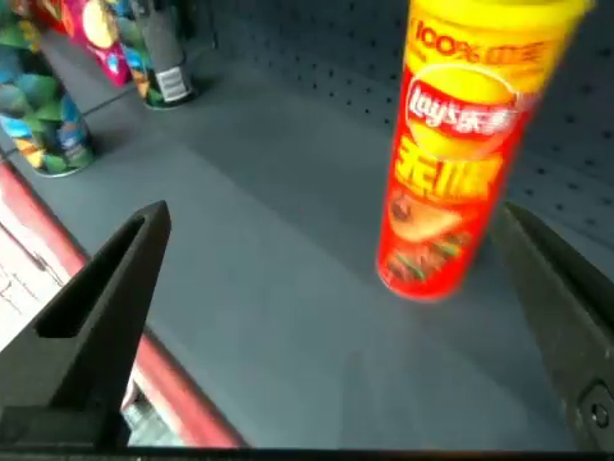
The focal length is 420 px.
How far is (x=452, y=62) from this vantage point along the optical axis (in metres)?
0.168

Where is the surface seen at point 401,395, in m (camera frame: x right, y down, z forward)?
(0.061, 0.106, 0.273)

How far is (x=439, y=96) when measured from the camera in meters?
0.182

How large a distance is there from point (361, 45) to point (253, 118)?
138 millimetres

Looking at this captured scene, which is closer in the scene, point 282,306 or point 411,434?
point 411,434

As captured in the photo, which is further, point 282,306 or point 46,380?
point 282,306

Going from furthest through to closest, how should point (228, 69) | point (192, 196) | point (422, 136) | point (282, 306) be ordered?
1. point (228, 69)
2. point (192, 196)
3. point (282, 306)
4. point (422, 136)

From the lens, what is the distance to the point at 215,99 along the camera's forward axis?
0.496 meters

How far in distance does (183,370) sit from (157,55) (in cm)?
31.9

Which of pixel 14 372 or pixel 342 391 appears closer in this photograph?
pixel 14 372

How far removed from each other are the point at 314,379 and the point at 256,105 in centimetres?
32.6

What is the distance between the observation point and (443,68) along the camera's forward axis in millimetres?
172

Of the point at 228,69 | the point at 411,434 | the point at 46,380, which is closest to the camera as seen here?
the point at 46,380

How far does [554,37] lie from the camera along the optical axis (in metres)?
0.156

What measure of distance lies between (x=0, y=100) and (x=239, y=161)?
0.208 metres

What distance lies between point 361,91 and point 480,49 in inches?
11.75

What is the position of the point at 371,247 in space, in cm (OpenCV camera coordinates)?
(5.4, 1.5, 35.2)

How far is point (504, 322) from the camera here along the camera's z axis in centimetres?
30.4

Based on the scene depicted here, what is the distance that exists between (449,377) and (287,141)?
0.908 ft

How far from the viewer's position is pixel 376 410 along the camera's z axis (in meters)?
0.267

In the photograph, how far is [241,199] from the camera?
392mm

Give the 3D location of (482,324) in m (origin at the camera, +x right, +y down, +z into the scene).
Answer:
(0.125, 0.067, 0.303)

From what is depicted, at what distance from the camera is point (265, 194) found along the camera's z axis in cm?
39.6
